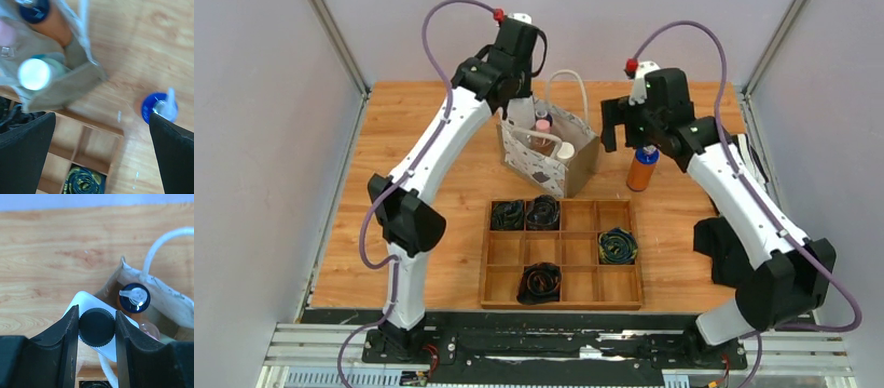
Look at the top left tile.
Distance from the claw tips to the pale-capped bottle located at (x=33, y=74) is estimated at 14.2 centimeters.
